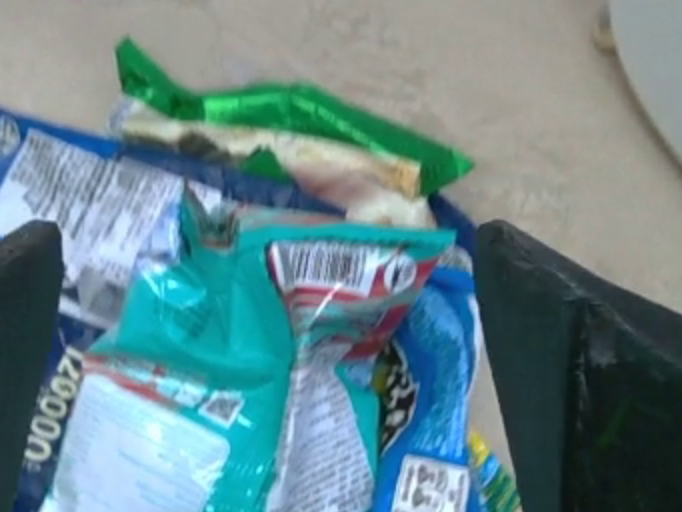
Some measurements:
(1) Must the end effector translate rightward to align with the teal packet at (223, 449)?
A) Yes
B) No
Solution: B)
